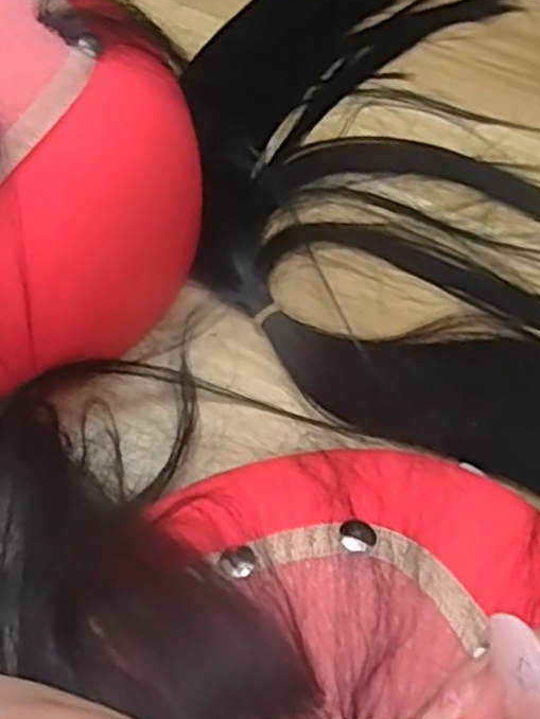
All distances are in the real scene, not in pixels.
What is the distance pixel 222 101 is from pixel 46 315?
179mm

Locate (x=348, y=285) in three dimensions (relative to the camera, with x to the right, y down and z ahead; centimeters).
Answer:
(3.1, -3.4, 36.4)

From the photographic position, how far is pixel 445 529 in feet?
0.70

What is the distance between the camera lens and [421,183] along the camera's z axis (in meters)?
0.40

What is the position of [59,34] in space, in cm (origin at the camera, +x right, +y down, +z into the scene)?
(-7.2, -11.1, 25.3)

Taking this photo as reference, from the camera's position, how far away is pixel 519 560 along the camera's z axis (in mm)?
213

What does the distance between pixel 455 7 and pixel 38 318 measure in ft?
1.00

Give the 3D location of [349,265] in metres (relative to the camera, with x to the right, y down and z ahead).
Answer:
(0.032, -0.044, 0.370)

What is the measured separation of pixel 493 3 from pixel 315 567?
0.36 metres

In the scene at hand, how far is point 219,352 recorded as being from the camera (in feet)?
1.13

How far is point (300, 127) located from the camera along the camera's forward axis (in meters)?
0.40

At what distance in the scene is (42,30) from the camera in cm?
25.0

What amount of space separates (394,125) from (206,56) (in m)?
0.10

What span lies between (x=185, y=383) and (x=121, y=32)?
142 millimetres

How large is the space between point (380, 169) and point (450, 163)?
0.111 feet

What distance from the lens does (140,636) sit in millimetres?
200

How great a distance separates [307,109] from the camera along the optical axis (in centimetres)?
40.3

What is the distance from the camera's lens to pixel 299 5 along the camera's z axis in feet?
1.40
